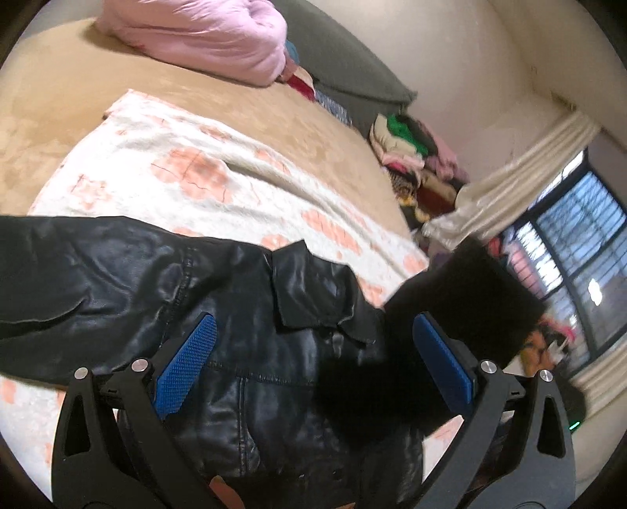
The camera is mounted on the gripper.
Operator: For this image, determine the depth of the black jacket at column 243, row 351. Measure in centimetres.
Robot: 24.0 cm
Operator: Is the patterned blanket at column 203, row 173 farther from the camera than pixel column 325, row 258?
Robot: No
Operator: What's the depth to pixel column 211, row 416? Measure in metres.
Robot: 0.168 m
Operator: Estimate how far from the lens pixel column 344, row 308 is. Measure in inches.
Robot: 14.8 in
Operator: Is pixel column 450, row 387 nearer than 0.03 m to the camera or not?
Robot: No
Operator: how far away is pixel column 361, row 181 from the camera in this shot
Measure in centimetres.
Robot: 96.2 cm
